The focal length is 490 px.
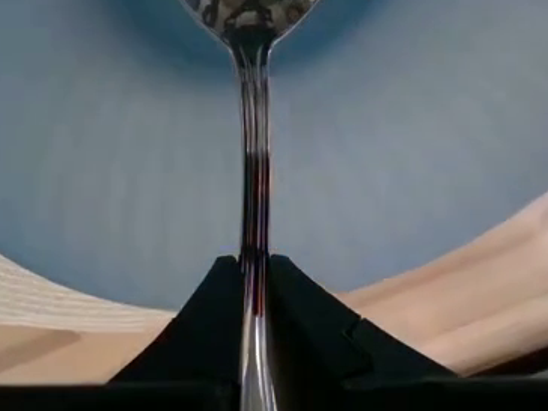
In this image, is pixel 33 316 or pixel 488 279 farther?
pixel 488 279

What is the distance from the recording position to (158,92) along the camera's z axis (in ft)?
0.526

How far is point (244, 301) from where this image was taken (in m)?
0.084

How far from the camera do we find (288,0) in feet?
0.299

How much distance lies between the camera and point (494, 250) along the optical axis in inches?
12.91

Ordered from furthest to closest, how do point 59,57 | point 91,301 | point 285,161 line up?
1. point 91,301
2. point 285,161
3. point 59,57

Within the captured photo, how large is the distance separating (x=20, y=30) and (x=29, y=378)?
8.43 inches

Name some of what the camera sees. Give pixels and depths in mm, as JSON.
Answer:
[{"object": "metal spoon", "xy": [250, 23], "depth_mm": 92}]

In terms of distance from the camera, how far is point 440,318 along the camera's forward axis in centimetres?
38.1

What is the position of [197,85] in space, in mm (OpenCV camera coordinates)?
(-26, -41, 163)

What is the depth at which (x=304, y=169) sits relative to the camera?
0.698 ft

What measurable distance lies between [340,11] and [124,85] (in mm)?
74

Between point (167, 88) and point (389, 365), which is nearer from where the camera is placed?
point (389, 365)

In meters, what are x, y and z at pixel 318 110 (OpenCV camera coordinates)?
(0.016, -0.037, 0.192)

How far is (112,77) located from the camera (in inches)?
5.93

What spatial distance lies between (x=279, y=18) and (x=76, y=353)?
235 millimetres

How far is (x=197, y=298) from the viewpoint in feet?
0.270
